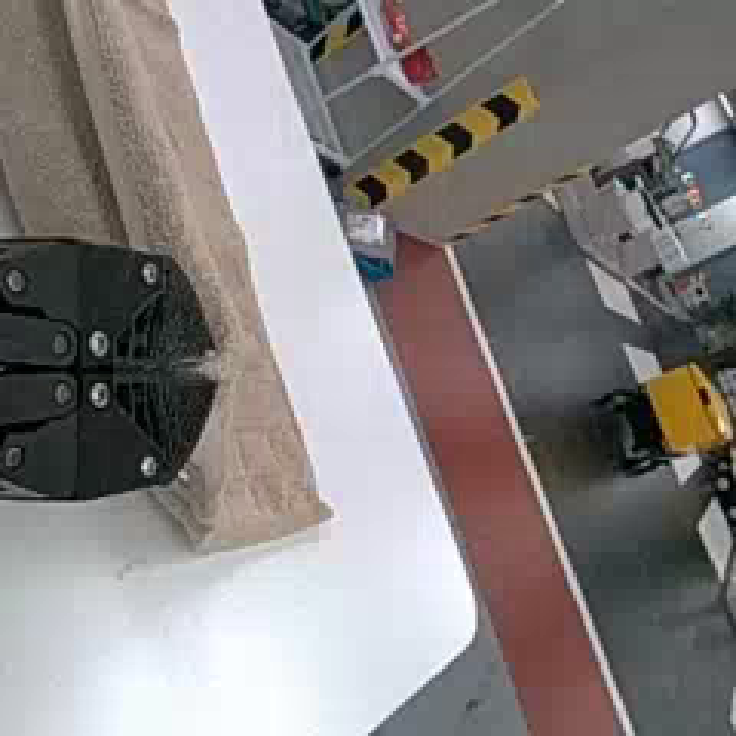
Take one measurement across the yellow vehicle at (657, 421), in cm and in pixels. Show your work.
Actual span ≈ 74.4 cm
Edges: (616, 435), (721, 400)
Apparent span = √((721 − 616)² + (435 − 400)²) = 111 px
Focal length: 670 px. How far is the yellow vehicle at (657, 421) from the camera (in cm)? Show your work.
Depth = focal length × actual span ÷ apparent span = 670 × 74.4 ÷ 111 = 449.1 cm
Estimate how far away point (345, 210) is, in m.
2.326
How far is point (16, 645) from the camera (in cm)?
26.5
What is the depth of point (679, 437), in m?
4.483
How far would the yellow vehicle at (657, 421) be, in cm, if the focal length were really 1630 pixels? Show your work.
Depth = focal length × actual span ÷ apparent span = 1630 × 74.4 ÷ 111 = 1092.5 cm
